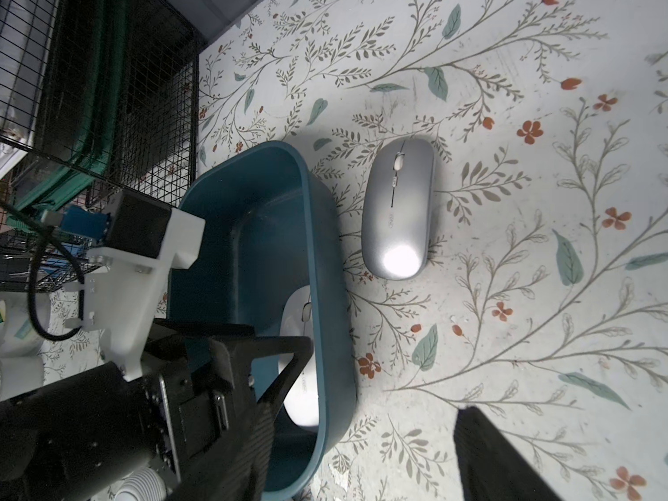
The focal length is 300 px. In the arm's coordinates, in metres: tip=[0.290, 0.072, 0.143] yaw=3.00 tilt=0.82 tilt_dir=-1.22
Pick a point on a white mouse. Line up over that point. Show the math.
White mouse: pixel (296, 320)
Where the gripper would land: (452, 370)
Gap right in the picture: about -0.122 m
Gap up in the picture: about 0.033 m
Picture right, in the arm's axes = (cos(yaw), sin(yaw)) = (cos(3.00), sin(3.00)) = (-0.990, 0.141)
Picture up, in the arm's axes = (-sin(yaw), cos(yaw)) = (-0.141, -0.990)
Move = gap right * picture right + gap up * picture up = -0.122 * (-0.990, 0.141) + 0.033 * (-0.141, -0.990) = (0.116, -0.050) m
New position = tip + move = (0.290, 0.072) + (0.116, -0.050) = (0.406, 0.022) m
Length of the move = sqrt(0.116^2 + (-0.050)^2) = 0.126 m
Already lined up (within 0.02 m)? 0.126 >= 0.02, so no
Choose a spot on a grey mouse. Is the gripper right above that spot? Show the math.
Grey mouse: pixel (397, 200)
Where the gripper would land: (452, 370)
Gap right in the picture: about -0.030 m
Gap up in the picture: about 0.118 m
Picture right, in the arm's axes = (cos(yaw), sin(yaw)) = (cos(3.00), sin(3.00)) = (-0.990, 0.141)
Picture up, in the arm's axes = (-sin(yaw), cos(yaw)) = (-0.141, -0.990)
Move = gap right * picture right + gap up * picture up = -0.030 * (-0.990, 0.141) + 0.118 * (-0.141, -0.990) = (0.013, -0.121) m
New position = tip + move = (0.290, 0.072) + (0.013, -0.121) = (0.303, -0.049) m
Length of the move = sqrt(0.013^2 + (-0.121)^2) = 0.122 m
Lined up (within 0.02 m)? 0.122 >= 0.02, so no
